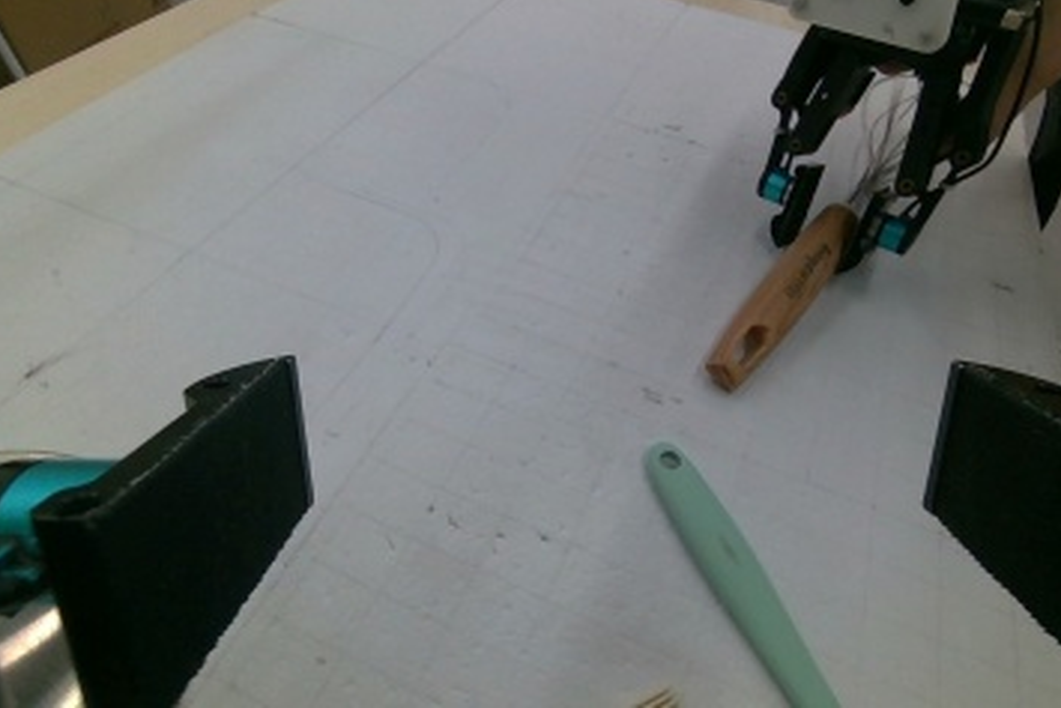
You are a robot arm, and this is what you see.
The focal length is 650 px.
With image rows numbered from the top starting at zero, is the row number of the wooden handle near (805, 267) smaller than that of the mint-green plastic spatula handle near (718, 548)? yes
A vertical line starts at the photo's centre and slides sideways. To reach a side edge without ever crossing the wooden handle near (805, 267), which way should it slide, left or right? left
